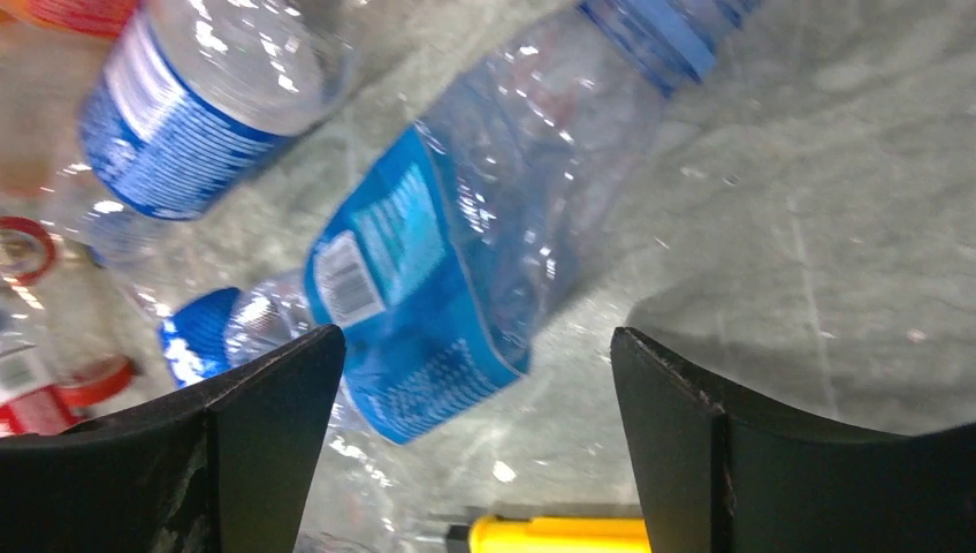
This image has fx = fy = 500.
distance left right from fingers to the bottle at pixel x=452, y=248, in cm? The off-center distance of the bottle at pixel x=452, y=248 from the gripper centerline is 0.7 cm left.
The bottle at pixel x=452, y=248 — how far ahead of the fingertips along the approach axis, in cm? The approach depth from the fingertips to the bottle at pixel x=452, y=248 is about 1.3 cm.
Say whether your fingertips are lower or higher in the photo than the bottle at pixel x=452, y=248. The fingertips are lower in the photo.
